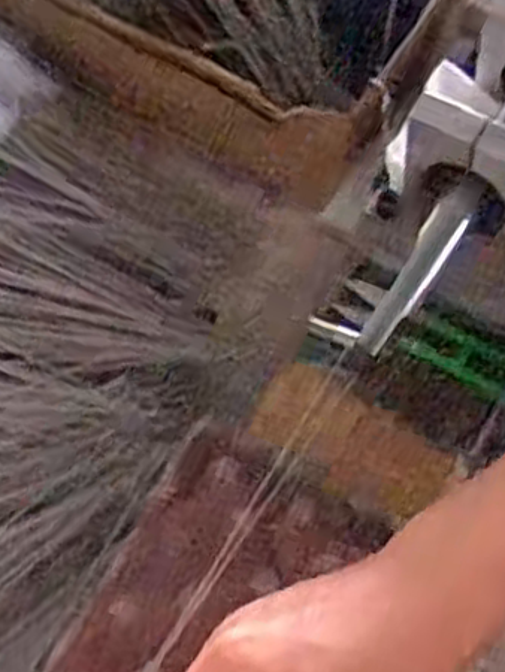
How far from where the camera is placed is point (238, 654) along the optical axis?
333mm

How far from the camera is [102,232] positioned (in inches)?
21.60

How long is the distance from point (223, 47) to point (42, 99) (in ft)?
0.39

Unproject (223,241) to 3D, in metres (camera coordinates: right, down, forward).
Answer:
(-0.015, -0.051, 0.578)

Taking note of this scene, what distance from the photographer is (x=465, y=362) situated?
1.635 ft

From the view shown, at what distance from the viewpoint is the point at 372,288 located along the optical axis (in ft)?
1.76

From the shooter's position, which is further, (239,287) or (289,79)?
(289,79)

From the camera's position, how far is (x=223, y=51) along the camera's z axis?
0.64 m

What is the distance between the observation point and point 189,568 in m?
0.46

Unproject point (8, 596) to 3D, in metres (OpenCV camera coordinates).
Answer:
(-0.108, 0.116, 0.476)

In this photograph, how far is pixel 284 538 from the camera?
0.46 m

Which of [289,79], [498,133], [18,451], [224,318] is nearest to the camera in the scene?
[498,133]

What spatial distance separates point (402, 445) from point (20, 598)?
7.41 inches

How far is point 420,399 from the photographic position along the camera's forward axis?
50.2 centimetres

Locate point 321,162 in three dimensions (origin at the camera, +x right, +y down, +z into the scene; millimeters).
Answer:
(37, -93, 562)

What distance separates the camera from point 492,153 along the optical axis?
41.1 centimetres

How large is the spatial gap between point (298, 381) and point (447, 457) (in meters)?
0.08

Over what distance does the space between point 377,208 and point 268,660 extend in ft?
0.77

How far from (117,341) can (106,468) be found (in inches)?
2.55

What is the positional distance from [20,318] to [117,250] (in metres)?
0.07

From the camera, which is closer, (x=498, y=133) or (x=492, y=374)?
(x=498, y=133)

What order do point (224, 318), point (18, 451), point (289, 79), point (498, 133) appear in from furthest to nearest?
point (289, 79), point (224, 318), point (18, 451), point (498, 133)

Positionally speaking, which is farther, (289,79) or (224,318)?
(289,79)
